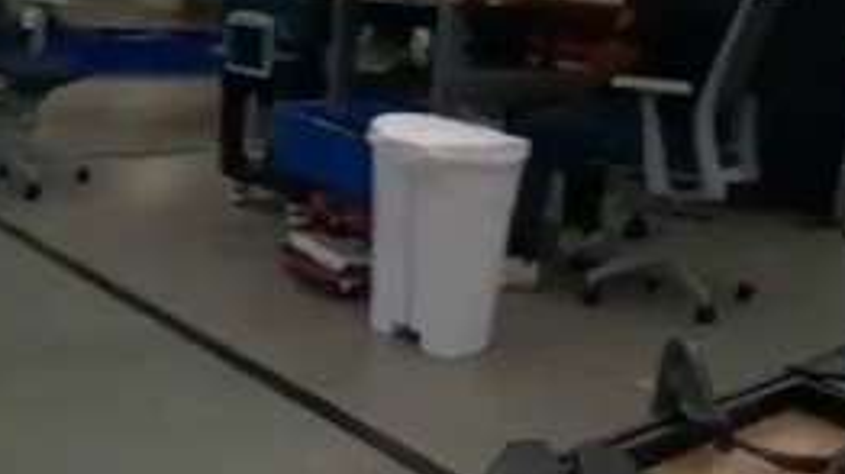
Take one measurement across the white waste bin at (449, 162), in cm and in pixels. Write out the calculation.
True size ≈ 36.4 cm
Edges: (376, 223), (500, 249)
Apparent size = √((500 − 376)² + (249 − 223)²) = 127 px
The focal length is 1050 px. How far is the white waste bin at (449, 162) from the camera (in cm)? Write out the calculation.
Distance = focal length × true size ÷ apparent size = 1050 × 36.4 ÷ 127 = 300.9 cm
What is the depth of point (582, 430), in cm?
262.5
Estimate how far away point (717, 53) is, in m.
3.287
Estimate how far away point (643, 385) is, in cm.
295.5
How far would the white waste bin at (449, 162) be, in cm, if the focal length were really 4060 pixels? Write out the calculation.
Distance = focal length × true size ÷ apparent size = 4060 × 36.4 ÷ 127 = 1163.7 cm
